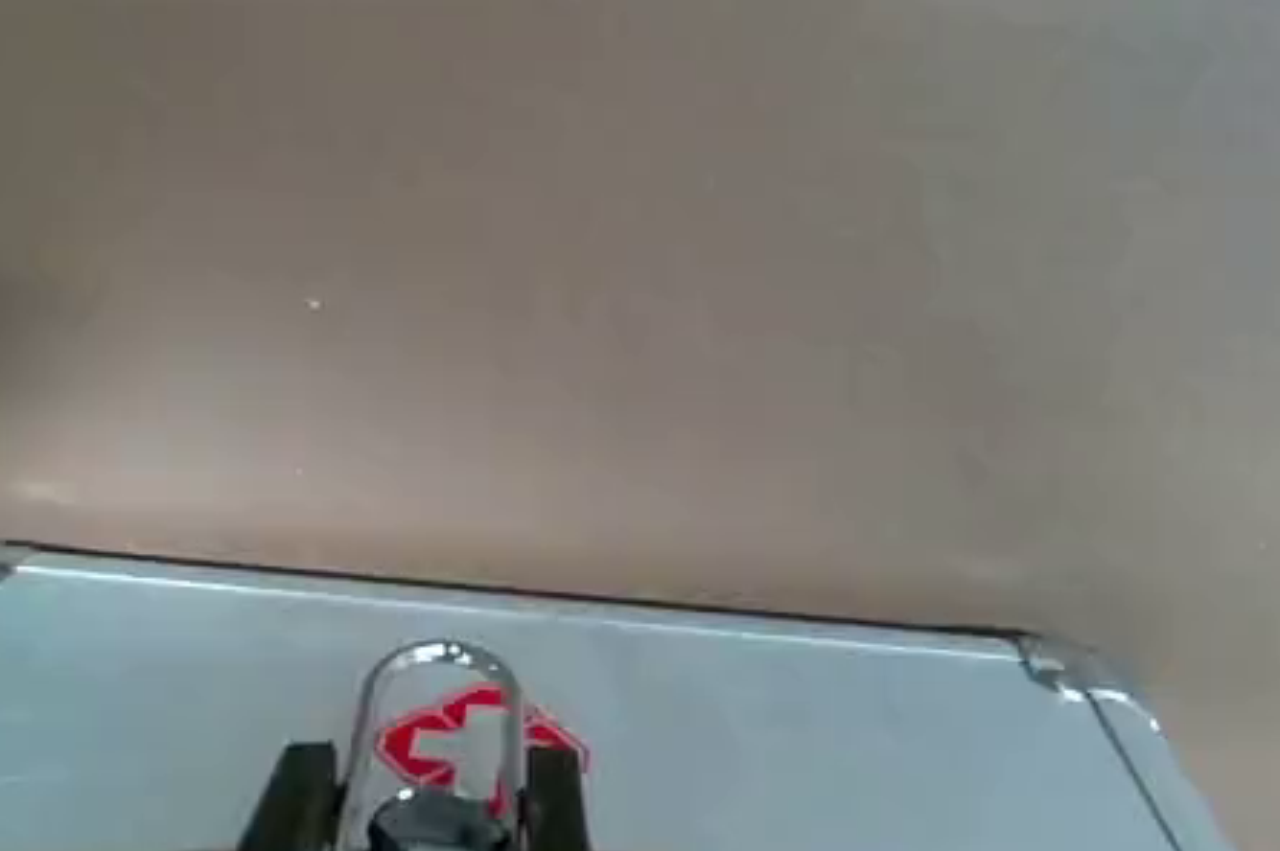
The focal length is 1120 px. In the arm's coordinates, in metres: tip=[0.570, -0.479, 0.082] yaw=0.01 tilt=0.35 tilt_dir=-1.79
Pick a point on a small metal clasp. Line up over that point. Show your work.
Small metal clasp: at (430, 700)
Where the gripper would land: (439, 781)
Error right in the image ≈ -0.005 m
Error up in the image ≈ -0.007 m, after correcting for the viewing angle (in raw pixels, the point is above the landing spot)
Image right, in the arm's axes = (cos(yaw), sin(yaw)) = (cos(0.01), sin(0.01)) = (1.000, 0.010)
Image up, in the arm's axes = (-sin(yaw), cos(yaw)) = (-0.010, 1.000)
Move = error right × image right + error up × image up = -0.005 × (1.000, 0.010) + (-0.007) × (-0.010, 1.000) = (-0.005, -0.007) m
New position = tip + move = (0.570, -0.479) + (-0.005, -0.007) = (0.565, -0.486) m
Length of the move = √((-0.005)² + (-0.007)²) = 0.009 m
Lined up before moving (within 0.02 m)? 0.009 < 0.02, so yes
